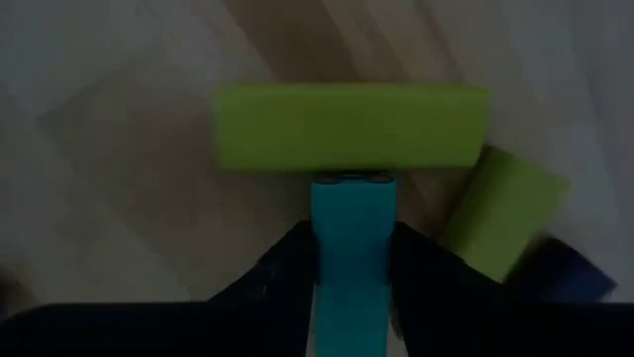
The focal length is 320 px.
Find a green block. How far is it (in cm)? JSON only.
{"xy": [295, 127], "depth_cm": 8.7}
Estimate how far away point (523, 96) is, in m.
0.105
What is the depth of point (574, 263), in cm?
11.2
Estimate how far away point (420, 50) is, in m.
0.099
